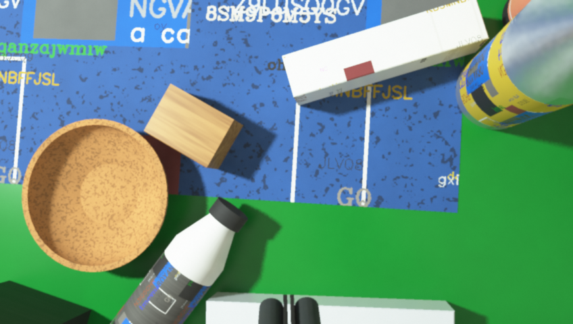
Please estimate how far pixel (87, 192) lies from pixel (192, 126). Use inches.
around 4.8 in
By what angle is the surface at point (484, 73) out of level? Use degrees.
around 90 deg
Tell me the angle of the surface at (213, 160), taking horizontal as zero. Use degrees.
around 89 deg
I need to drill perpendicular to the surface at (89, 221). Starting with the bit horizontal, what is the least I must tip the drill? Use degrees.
around 67 deg
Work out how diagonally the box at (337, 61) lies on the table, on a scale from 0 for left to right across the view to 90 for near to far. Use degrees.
around 16 deg
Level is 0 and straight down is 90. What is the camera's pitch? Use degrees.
around 83 deg
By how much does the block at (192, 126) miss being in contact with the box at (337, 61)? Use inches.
around 2.0 in
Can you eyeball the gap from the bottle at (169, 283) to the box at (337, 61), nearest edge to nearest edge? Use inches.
around 3.9 in
